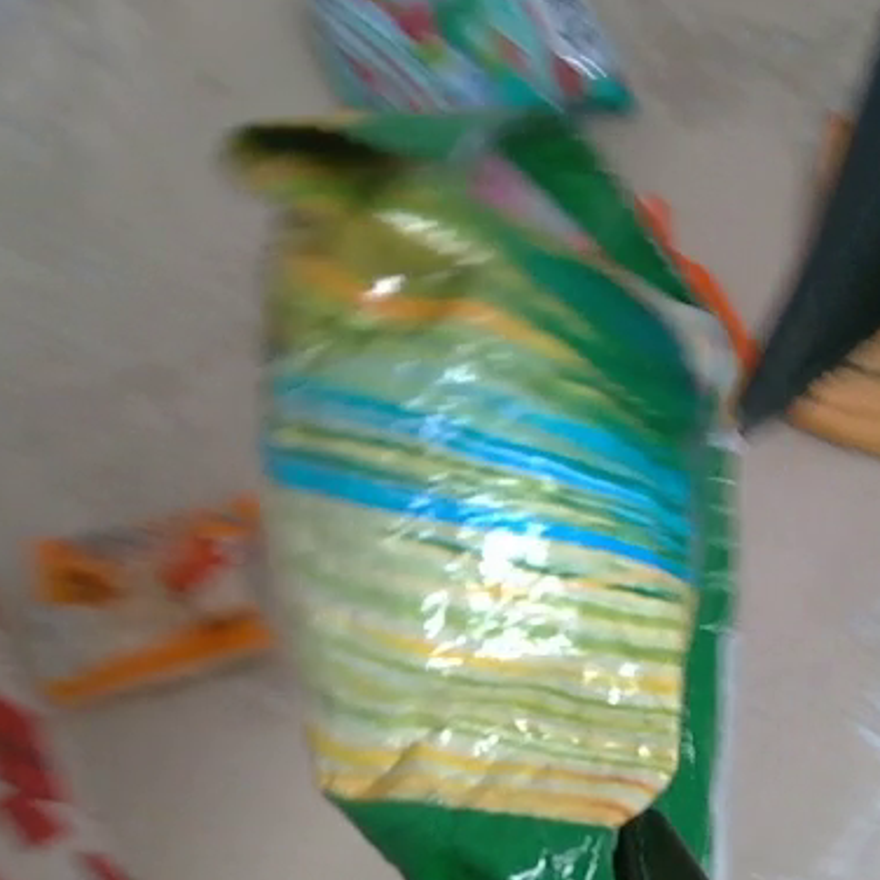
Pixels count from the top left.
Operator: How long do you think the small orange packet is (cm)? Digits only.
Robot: 10.2
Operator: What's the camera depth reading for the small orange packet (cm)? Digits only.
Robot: 38.8
